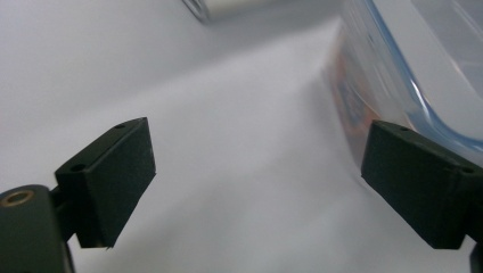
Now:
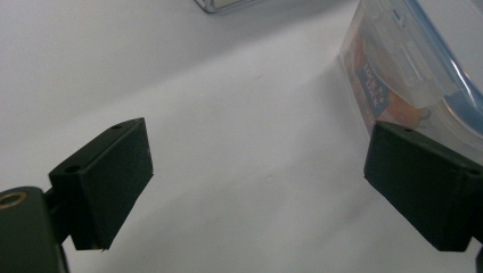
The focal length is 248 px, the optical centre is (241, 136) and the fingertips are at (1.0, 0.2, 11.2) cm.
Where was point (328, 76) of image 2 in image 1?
[311, 87]
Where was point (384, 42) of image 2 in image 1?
[360, 62]
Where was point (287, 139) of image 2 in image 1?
[275, 144]
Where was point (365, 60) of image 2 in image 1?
[344, 75]
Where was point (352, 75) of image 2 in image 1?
[334, 88]
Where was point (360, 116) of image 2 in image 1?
[340, 125]
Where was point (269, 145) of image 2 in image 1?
[258, 148]
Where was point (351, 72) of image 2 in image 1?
[333, 84]
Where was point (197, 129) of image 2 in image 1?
[192, 132]
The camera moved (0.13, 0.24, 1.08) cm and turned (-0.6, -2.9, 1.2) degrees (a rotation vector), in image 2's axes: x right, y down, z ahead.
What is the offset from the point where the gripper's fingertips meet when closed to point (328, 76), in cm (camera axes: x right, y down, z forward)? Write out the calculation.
In image 1: (311, 87)
Lens distortion: small
Without the rotation = (311, 87) rotated by (0.6, 2.9, -1.2) degrees = (324, 82)
Parallax in y = 82 - 76 = 6 px, too small to triangulate
Depth by eye ~ 17.4 cm
Right of the camera = (x - centre x) * depth / focal length = (328 - 241) * 17.4 / 248 = 6.1 cm
Down from the camera = (y - centre y) * depth / focal length = (76 - 136) * 17.4 / 248 = -4.2 cm
Offset = (right, down, depth) - fingertips = (6.1, -4.2, 17.4) - (1.0, 0.2, 11.2) = (5.1, -4.4, 6.2) cm
Between the fingers? no
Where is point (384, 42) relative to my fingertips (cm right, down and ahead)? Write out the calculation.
In image 1: (360, 62)
Lens distortion: small
Without the rotation = (360, 62) rotated by (0.6, 2.9, -1.2) degrees = (375, 55)
Parallax in y = 55 - 42 = 13 px
Pixels from centre = 55 - 136 = -81 px
Depth = (focal length * move down - pixels from centre * move ahead) / parallax = (248 * 0.24 - (-81) * 1.08) / 13 = (59.52 - (-87.48)) / 13 = 147 / 13 = 11.3 cm
Right of the camera = (x - centre x) * depth / focal length = (384 - 241) * 11.3 / 248 = 6.5 cm
Down from the camera = (y - centre y) * depth / focal length = (42 - 136) * 11.3 / 248 = -4.3 cm
Offset = (right, down, depth) - fingertips = (6.5, -4.3, 11.3) - (1.0, 0.2, 11.2) = (5.5, -4.5, 0.1) cm
Between the fingers? no
